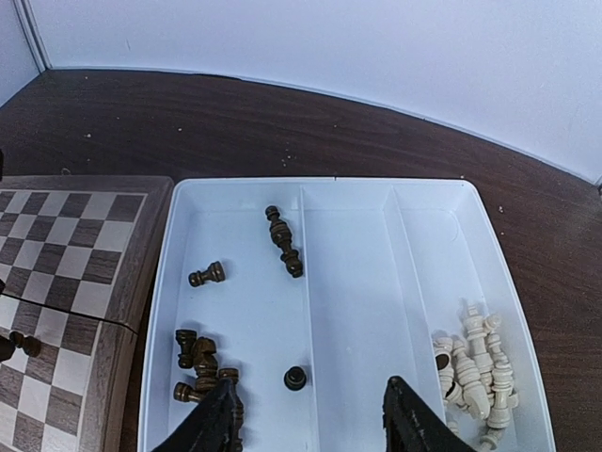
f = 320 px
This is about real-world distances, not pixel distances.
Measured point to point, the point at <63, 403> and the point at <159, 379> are 8.1cm apart.
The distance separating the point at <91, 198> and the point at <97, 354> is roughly 15.4cm.
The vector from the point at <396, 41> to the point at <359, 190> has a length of 23.6cm.
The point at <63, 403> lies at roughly 15.3cm from the camera.
